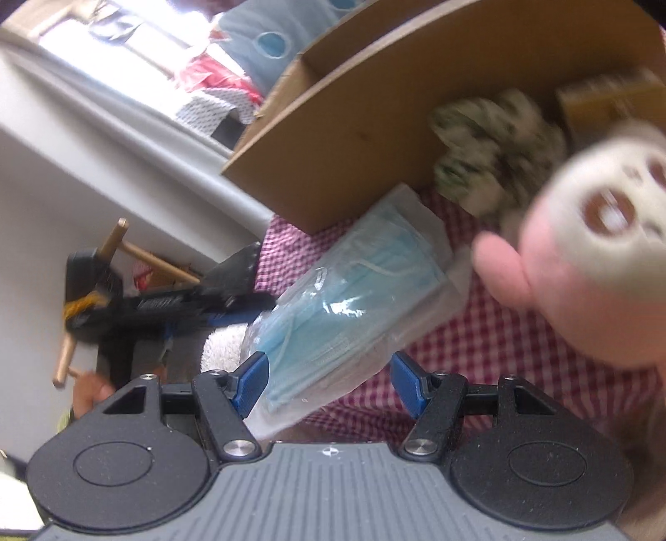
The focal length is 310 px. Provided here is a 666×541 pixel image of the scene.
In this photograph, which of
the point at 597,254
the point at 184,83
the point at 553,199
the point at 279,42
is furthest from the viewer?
the point at 184,83

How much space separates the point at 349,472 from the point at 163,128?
4.427 feet

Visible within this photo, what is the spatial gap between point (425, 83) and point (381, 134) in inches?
2.01

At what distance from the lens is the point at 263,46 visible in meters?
1.46

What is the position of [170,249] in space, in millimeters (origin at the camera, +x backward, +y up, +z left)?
(-1210, 148, 701)

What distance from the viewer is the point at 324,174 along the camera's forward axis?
0.785ft

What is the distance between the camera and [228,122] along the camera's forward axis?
137.4 cm

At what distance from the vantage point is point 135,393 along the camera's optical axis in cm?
7.8

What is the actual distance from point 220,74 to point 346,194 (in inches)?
81.71

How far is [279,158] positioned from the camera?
231 millimetres

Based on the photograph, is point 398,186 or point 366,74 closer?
point 366,74

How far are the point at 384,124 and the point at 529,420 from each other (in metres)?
0.19

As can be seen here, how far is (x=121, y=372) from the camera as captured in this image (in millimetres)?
219

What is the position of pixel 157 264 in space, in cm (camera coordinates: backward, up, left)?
(-72.6, 5.3, 45.9)

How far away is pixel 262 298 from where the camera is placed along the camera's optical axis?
0.789ft

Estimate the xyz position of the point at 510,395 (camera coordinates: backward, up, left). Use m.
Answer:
(-0.078, -0.033, -0.053)

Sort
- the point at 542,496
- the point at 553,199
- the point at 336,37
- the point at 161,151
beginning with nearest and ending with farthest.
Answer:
the point at 542,496 → the point at 553,199 → the point at 336,37 → the point at 161,151

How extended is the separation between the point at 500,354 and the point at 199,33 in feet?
8.12

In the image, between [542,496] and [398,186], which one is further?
[398,186]

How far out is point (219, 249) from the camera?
1.25 m

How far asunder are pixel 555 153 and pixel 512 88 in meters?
0.05

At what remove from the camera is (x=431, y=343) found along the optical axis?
0.18m

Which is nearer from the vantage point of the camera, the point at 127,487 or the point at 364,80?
the point at 127,487
